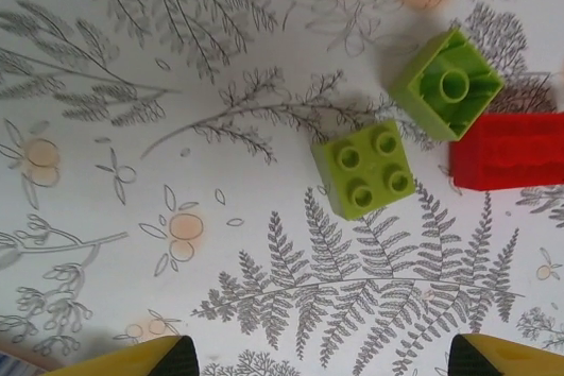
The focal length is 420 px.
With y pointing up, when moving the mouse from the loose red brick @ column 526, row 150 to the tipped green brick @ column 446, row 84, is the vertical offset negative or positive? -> Positive
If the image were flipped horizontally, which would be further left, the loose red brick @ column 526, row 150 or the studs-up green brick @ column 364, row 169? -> The loose red brick
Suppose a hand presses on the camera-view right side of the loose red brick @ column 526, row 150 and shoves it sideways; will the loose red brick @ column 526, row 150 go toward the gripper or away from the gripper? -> Toward the gripper
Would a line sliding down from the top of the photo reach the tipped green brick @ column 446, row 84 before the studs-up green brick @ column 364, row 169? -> Yes
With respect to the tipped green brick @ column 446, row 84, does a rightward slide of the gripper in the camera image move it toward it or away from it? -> Toward it
